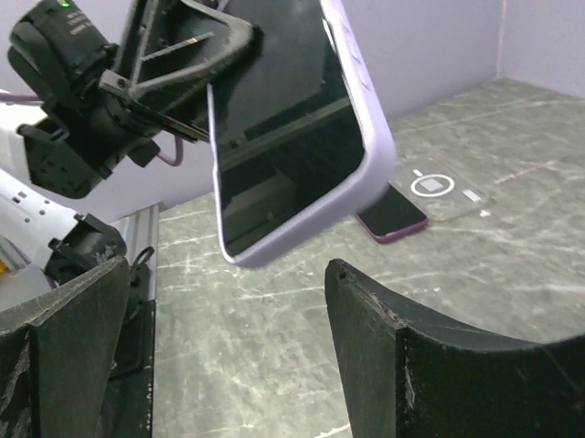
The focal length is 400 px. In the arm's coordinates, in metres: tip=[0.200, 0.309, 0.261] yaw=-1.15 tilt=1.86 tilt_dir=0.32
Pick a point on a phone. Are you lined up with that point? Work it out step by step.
Phone: pixel (287, 137)
Going straight down, the gripper lands at: (227, 266)
Gap right in the image ≈ 0.035 m
Gap up in the image ≈ 0.014 m
Image right, in the arm's axes = (cos(yaw), sin(yaw)) = (cos(-1.15), sin(-1.15)) = (0.408, -0.913)
Image up, in the arm's axes = (-sin(yaw), cos(yaw)) = (0.913, 0.408)
Move = gap right · image right + gap up · image up = 0.035 · (0.408, -0.913) + 0.014 · (0.913, 0.408) = (0.027, -0.026) m
Target = tip + move = (0.200, 0.309) + (0.027, -0.026) = (0.227, 0.283) m
Distance to move = √(0.027² + (-0.026)²) = 0.037 m
Lined up (within 0.02 m)? 0.037 ≥ 0.02, so no
